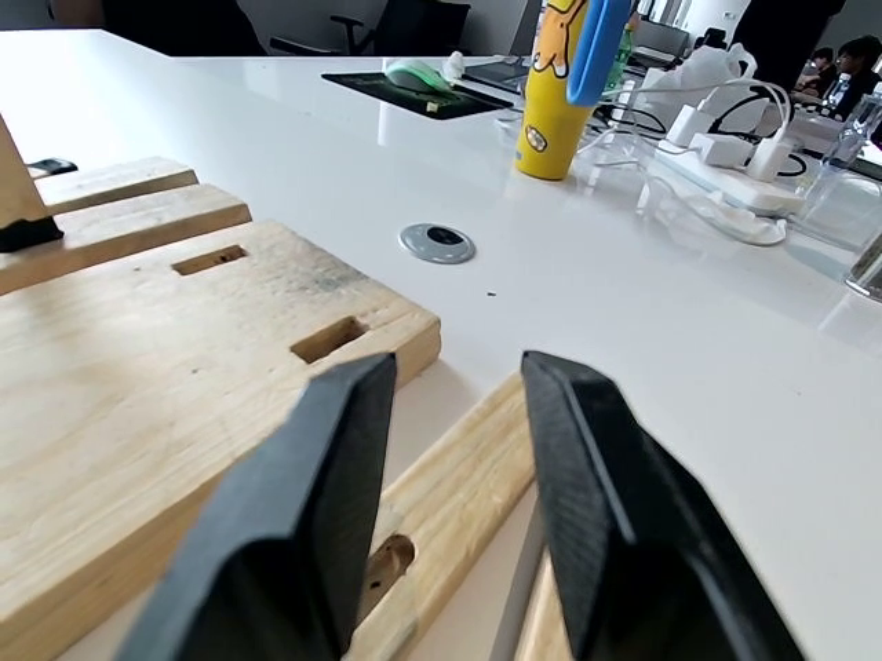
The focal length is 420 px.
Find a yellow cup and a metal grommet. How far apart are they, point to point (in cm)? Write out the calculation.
Yellow cup: at (553, 127), depth ≈ 45.8 cm
Metal grommet: at (438, 244), depth ≈ 31.3 cm
Gap across the image ≈ 20.5 cm
Depth gap = 45.8 − 31.3 = 14.5 cm
Distance = √(gap across the image² + depth gap²) = √(20.5² + 14.5²) = 25.1 cm
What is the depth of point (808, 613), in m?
0.151
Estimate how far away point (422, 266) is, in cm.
28.9
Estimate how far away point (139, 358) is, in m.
0.157
